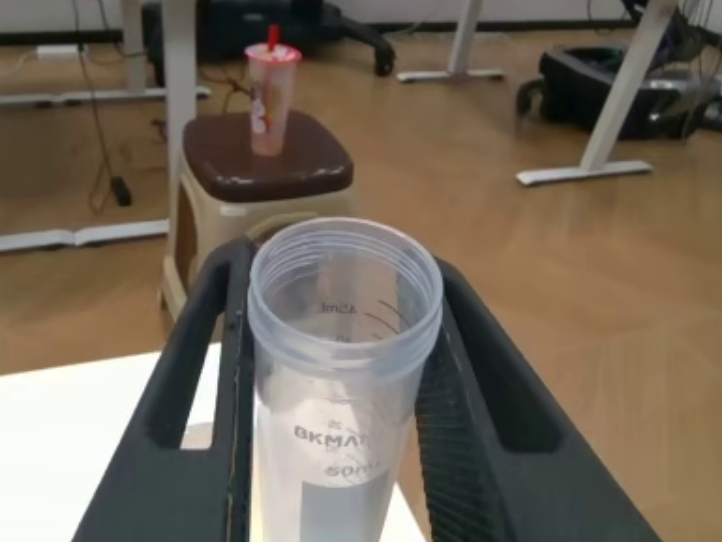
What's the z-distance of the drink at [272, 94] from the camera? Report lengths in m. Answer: Looks like 1.022 m.
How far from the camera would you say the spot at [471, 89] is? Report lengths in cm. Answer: That's 283.5 cm.
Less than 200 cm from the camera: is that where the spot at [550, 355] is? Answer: Yes
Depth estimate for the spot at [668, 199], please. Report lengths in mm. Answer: Roughly 2253 mm from the viewpoint.
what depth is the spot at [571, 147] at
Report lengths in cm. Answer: The spot at [571, 147] sits about 248.3 cm away.
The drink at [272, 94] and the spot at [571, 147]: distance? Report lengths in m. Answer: Estimated: 1.751 m.
